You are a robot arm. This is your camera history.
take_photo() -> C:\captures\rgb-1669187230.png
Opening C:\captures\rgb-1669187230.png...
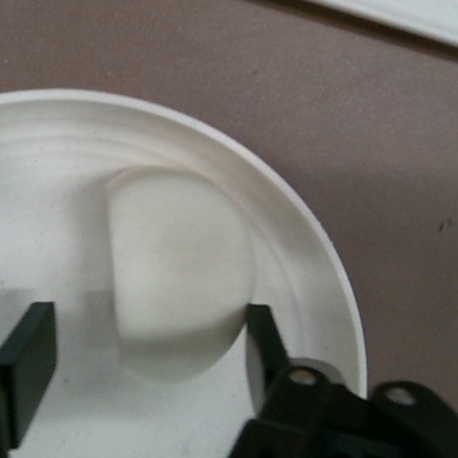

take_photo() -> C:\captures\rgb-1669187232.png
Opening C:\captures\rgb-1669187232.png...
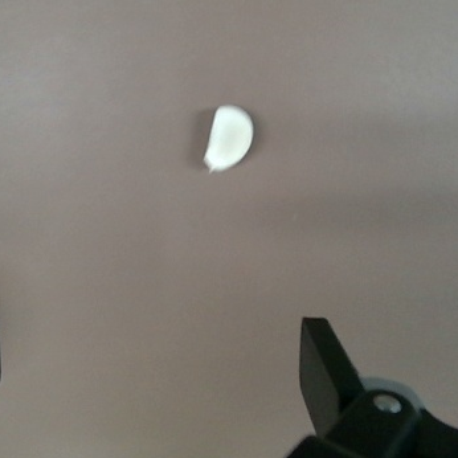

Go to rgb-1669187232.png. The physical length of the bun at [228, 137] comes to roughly 2.6 inches.
